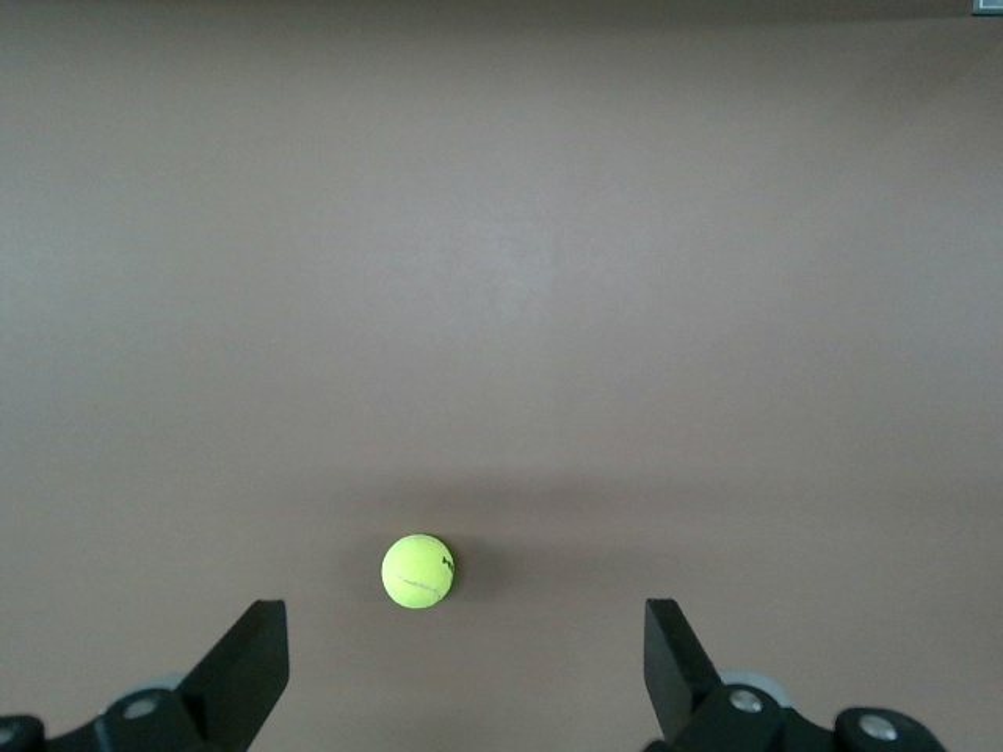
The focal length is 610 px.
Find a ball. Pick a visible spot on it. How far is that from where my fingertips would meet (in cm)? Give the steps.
Where the fingertips would meet: pixel (468, 612), depth ≈ 16.4 cm
Ball: pixel (419, 572), depth ≈ 52.6 cm
Ahead = object depth - fingertip depth = 52.6 - 16.4 = 36.2 cm
Right of the fingertips ≈ -6.5 cm
Down from the fingertips ≈ 10.3 cm
Total distance = √(ahead² + right² + down²) = √(36.2² + (-6.5)² + 10.3²) = 38.2 cm
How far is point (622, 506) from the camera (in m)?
0.578
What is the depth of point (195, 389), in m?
0.584
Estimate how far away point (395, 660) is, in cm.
59.1
